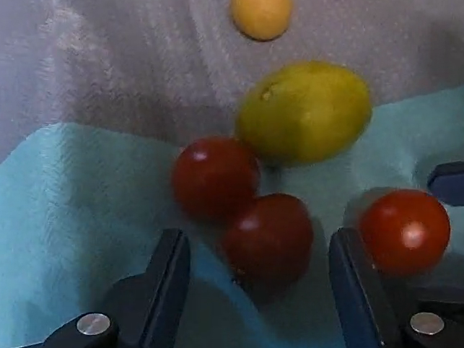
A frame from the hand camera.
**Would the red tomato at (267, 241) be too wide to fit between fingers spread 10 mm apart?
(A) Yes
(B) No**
(A) Yes

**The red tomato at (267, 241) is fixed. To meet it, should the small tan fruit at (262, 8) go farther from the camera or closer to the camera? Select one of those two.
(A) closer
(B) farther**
(A) closer

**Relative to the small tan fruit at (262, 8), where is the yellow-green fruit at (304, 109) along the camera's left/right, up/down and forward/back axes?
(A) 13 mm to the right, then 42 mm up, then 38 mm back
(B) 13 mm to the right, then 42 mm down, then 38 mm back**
(B) 13 mm to the right, then 42 mm down, then 38 mm back

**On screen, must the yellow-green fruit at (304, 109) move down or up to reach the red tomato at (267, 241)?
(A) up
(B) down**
(B) down

